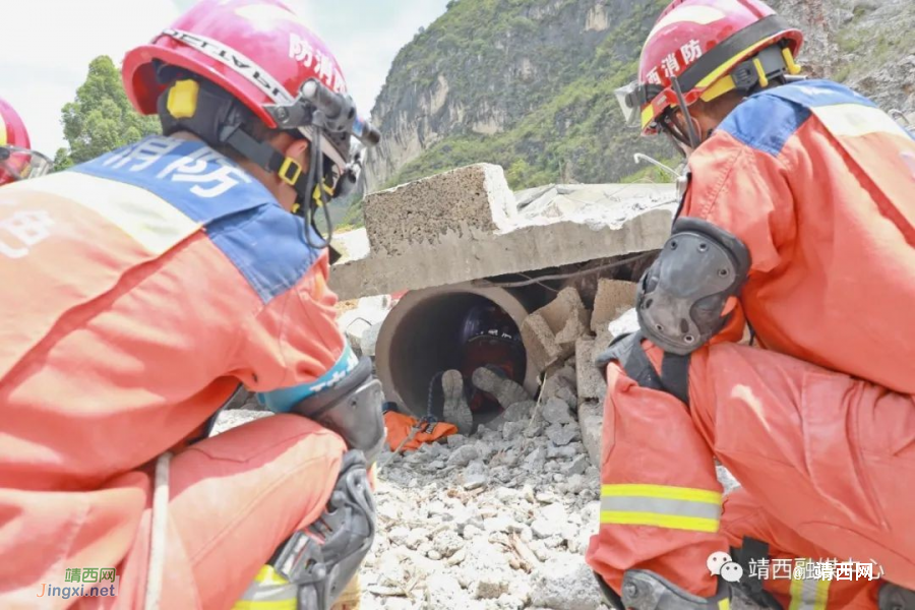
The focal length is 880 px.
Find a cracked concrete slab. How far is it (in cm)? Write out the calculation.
Pixel: (498, 231)
Endpoints: (333, 267), (675, 206)
Size in the image = sqrt((675 - 333)^2 + (267 - 206)^2) = 347 px
True size ≈ 119.5 cm
Distance = focal length * true size / size in the image = 880 * 119.5 / 347 = 303.1 cm
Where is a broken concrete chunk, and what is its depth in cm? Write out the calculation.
Pixel: (438, 208)
Endpoints: (365, 227), (511, 192)
Size in the image = sqrt((511 - 365)^2 + (227 - 192)^2) = 150 px
True size ≈ 52.1 cm
Distance = focal length * true size / size in the image = 880 * 52.1 / 150 = 305.7 cm
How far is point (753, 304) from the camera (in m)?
1.633
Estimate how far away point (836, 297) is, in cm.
152.0
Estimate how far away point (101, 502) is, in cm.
138.5
